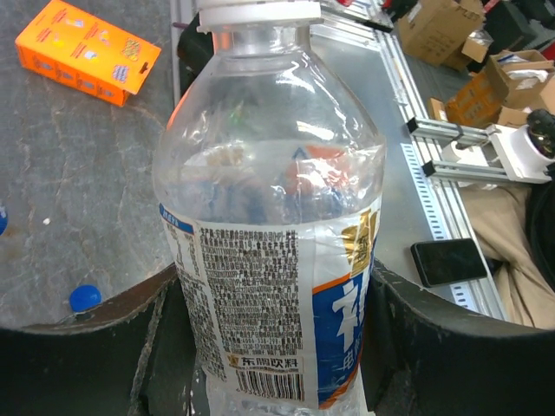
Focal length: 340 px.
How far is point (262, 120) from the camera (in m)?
0.079
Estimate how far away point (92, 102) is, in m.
0.479
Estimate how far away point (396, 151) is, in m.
0.713
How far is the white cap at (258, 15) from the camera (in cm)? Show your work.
Real size: about 2.9 cm
Opposite edges: (199, 15), (320, 15)
Size in the image = 320 - 199 = 121 px
Depth = focal length * real size / size in the image = 340 * 2.9 / 121 = 8.1 cm
